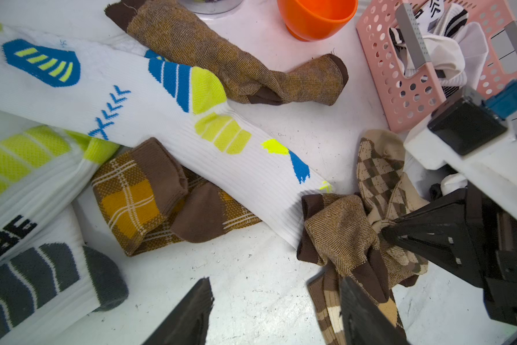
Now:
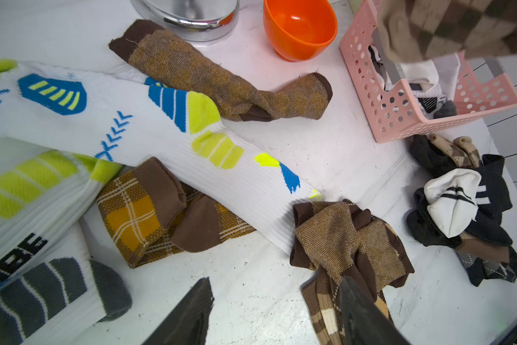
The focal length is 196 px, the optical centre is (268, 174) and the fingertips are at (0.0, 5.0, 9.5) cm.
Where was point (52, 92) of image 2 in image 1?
[42, 61]
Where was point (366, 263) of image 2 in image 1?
[379, 260]
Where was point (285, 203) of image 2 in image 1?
[294, 193]
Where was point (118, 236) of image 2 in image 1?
[114, 222]
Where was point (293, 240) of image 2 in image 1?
[300, 233]
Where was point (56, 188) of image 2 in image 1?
[46, 167]
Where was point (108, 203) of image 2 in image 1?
[103, 186]
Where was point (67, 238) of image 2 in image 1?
[58, 222]
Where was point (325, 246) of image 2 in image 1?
[336, 241]
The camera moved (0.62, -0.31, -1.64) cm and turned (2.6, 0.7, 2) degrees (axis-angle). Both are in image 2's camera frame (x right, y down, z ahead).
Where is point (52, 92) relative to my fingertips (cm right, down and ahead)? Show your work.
Same point in image 1: (42, 61)
Lens distortion: small
With the camera's turn undone = (42, 61) rotated by (-2.6, -0.7, -2) degrees = (38, 79)
Disparity in x = 38 - 52 = -14 px
Pixels from centre = 38 - 268 = -230 px
Depth = (focal length * move right - pixels from centre * move ahead) / disparity = (196 * 0.62 - (-230) * (-1.64)) / (-14) = (121.52 - 377.2) / (-14) = -255.68 / (-14) = 18.3 cm
Right of the camera ~ -20.2 cm
Down from the camera ~ -7.1 cm
Offset = (right, down, depth) - fingertips = (-20.2, -7.1, 18.3) - (0.0, 5.0, 9.5) = (-20.2, -12.1, 8.8) cm
Would the fingertips close on that exact spot? no
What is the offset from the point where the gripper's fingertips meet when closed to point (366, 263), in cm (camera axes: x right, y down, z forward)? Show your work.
Same point in image 1: (379, 260)
Lens distortion: small
With the camera's turn undone = (379, 260) rotated by (-2.6, -0.7, -2) degrees = (381, 266)
Disparity in x = 381 - 366 = 15 px
Pixels from centre = 381 - 268 = 113 px
Depth = (focal length * move right - pixels from centre * move ahead) / disparity = (196 * 0.62 - 113 * (-1.64)) / 15 = (121.52 - (-185.32)) / 15 = 306.84 / 15 = 20.5 cm
Right of the camera ~ 10.2 cm
Down from the camera ~ 8.7 cm
Offset = (right, down, depth) - fingertips = (10.2, 8.7, 20.5) - (0.0, 5.0, 9.5) = (10.2, 3.7, 11.0) cm
Would the fingertips close on that exact spot? no
